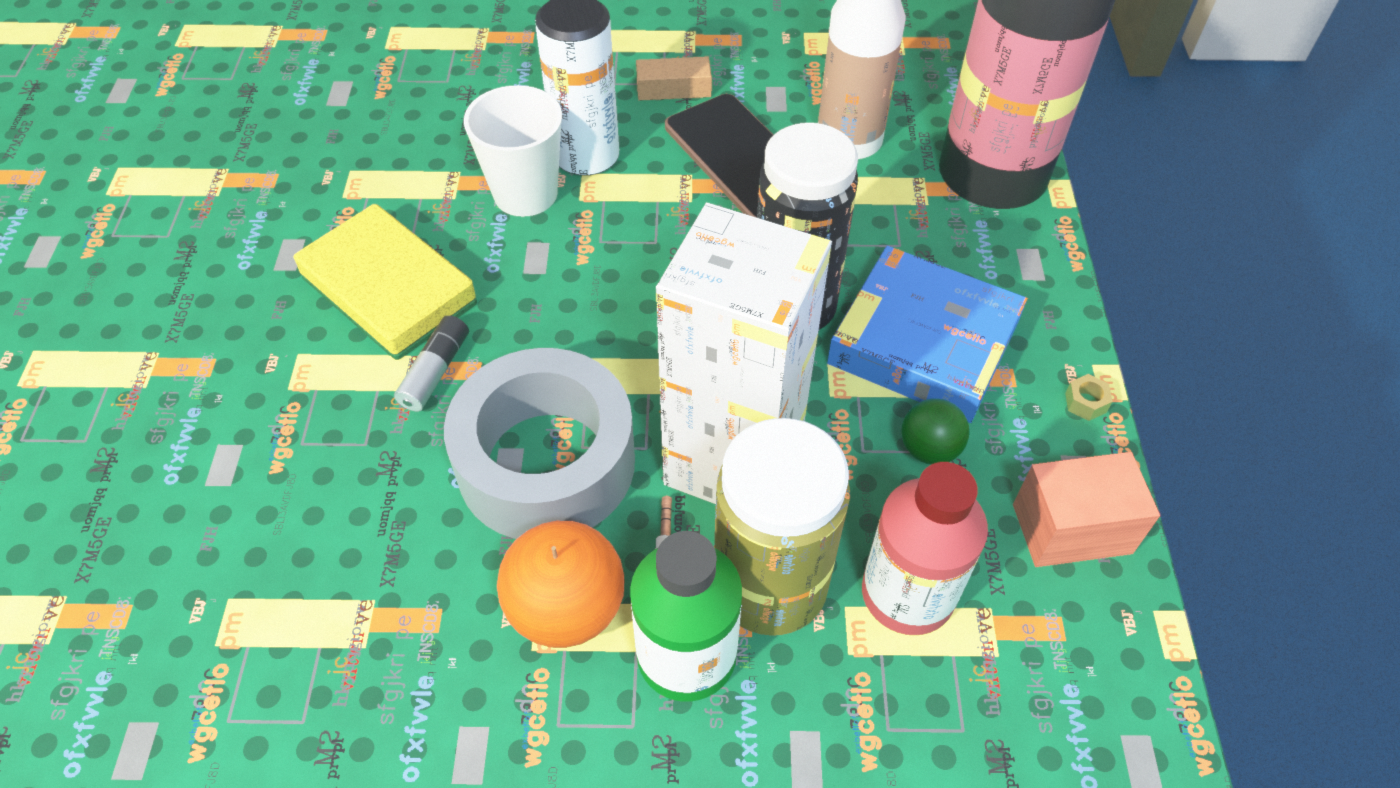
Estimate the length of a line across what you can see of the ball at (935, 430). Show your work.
True size ≈ 4.1 cm
Opposite edges: (902, 436), (968, 425)
Apparent size = √((968 − 902)² + (436 − 425)²) = 67 px
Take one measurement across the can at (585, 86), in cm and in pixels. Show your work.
True size ≈ 5.1 cm
Opposite edges: (544, 89), (614, 84)
Apparent size = √((614 − 544)² + (89 − 84)²) = 70 px
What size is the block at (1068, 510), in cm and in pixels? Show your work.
True size ≈ 7.9 cm
Opposite edges: (1018, 518), (1152, 499)
Apparent size = √((1152 − 1018)² + (518 − 499)²) = 135 px
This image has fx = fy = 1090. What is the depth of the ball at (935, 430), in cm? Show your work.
Distance = focal length × true size / apparent size = 1090 × 4.1 / 67 = 66.7 cm
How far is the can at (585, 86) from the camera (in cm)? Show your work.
Distance = focal length × true size / apparent size = 1090 × 5.1 / 70 = 79.4 cm
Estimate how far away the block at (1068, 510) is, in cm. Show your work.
Distance = focal length × true size / apparent size = 1090 × 7.9 / 135 = 63.8 cm
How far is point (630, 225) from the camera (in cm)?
83.7
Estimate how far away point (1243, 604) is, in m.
1.50
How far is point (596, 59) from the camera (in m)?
0.78
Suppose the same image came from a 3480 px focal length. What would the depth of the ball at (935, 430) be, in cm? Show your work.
Distance = focal length × true size / apparent size = 3480 × 4.1 / 67 = 213.0 cm
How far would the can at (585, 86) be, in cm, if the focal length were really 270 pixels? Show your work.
Distance = focal length × true size / apparent size = 270 × 5.1 / 70 = 19.7 cm
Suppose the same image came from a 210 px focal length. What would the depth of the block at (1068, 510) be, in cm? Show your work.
Distance = focal length × true size / apparent size = 210 × 7.9 / 135 = 12.3 cm
